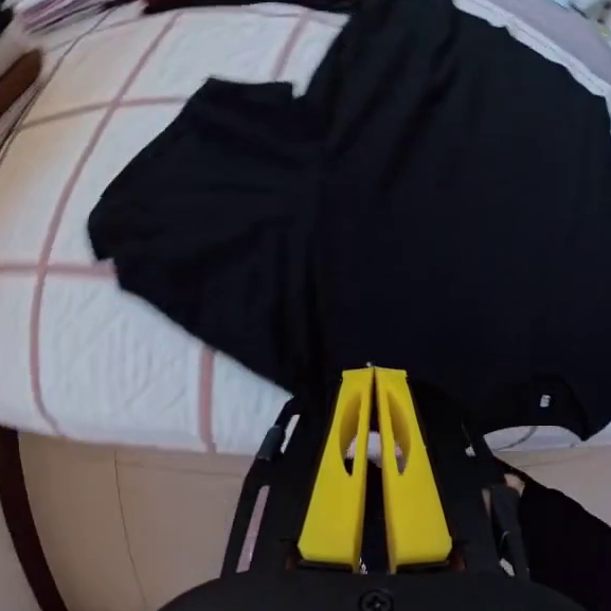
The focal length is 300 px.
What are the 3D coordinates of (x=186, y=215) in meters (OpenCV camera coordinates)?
(-0.121, -0.094, 0.294)

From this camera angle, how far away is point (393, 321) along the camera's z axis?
0.929 ft

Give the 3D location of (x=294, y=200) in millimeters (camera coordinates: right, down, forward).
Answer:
(-13, -104, 294)

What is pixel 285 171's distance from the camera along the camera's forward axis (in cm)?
29.6

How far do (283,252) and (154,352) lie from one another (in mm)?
169

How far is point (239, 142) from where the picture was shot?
0.976ft

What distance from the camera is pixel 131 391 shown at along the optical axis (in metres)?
0.300

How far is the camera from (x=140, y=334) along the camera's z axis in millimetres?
296

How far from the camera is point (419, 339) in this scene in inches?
10.97

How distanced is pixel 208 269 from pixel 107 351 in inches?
5.78

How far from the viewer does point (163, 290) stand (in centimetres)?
29.2

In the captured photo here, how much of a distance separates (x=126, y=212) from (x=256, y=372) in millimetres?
226

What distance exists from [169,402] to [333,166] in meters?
0.301

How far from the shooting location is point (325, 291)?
0.951 feet

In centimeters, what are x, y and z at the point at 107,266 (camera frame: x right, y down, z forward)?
(-21.5, -5.2, 29.3)

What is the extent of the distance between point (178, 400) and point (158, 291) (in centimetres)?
11.8

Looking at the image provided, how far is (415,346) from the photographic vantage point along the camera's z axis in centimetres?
27.8

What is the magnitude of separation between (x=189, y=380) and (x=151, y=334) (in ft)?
0.207
